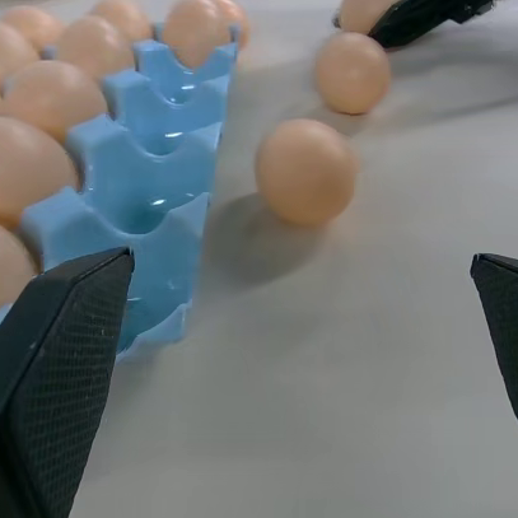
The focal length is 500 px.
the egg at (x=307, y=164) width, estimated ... 4.3 centimeters.
